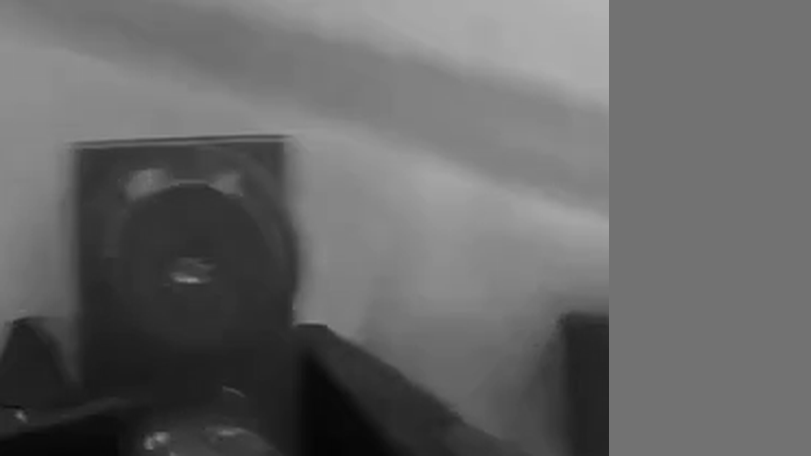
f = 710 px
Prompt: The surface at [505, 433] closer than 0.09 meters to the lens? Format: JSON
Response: {"result": false}

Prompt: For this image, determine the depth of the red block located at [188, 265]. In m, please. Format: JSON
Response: {"result_m": 0.081}

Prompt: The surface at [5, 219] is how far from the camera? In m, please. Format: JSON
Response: {"result_m": 0.107}

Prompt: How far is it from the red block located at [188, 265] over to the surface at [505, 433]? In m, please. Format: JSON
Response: {"result_m": 0.068}

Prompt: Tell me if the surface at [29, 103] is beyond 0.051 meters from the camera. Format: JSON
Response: {"result": true}

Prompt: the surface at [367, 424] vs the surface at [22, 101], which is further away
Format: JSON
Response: {"result": "surface at [22, 101]"}

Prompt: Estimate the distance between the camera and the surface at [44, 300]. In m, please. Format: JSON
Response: {"result_m": 0.108}

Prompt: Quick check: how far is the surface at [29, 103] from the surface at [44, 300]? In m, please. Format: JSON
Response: {"result_m": 0.031}

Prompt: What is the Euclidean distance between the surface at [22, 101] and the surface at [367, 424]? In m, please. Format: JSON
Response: {"result_m": 0.073}

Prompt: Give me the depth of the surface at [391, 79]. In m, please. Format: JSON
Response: {"result_m": 0.115}

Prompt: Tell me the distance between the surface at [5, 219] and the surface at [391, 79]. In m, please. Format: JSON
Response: {"result_m": 0.065}

